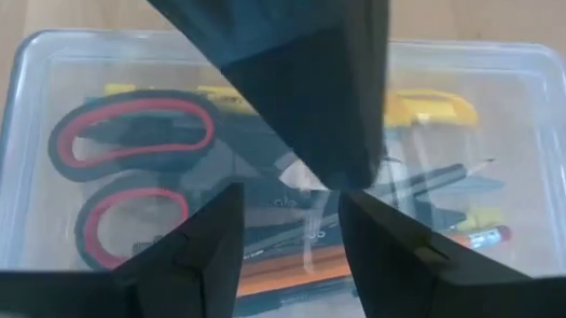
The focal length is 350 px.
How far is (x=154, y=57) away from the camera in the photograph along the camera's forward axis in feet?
0.558

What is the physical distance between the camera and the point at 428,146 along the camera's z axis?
176mm

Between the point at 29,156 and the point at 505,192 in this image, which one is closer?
the point at 29,156

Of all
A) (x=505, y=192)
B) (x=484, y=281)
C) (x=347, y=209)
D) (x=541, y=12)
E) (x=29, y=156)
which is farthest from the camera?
(x=541, y=12)

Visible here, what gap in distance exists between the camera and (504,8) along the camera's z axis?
0.657 ft

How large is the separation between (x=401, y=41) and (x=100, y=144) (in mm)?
162

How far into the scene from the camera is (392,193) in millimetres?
168

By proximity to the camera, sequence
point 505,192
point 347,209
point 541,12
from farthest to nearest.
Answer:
point 541,12
point 505,192
point 347,209

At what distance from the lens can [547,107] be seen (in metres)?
0.190

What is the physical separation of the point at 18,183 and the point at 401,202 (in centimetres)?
17.6

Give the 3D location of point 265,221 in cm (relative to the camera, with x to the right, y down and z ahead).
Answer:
(-0.8, 2.8, 15.6)

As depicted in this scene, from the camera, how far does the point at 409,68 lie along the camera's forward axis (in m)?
0.184

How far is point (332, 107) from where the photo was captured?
0.066 metres

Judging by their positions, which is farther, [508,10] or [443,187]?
[508,10]

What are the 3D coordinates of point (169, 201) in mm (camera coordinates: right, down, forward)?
(-52, 19, 156)

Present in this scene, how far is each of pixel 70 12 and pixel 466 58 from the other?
209mm

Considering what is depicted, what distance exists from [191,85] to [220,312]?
118 mm

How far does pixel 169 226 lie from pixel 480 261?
12.3 cm

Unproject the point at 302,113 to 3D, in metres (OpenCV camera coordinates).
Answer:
(0.004, -0.009, 0.069)

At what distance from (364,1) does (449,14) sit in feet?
0.565

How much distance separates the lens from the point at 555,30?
20.1 centimetres

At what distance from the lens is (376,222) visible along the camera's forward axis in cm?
8.2

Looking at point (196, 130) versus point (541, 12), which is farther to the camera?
point (541, 12)
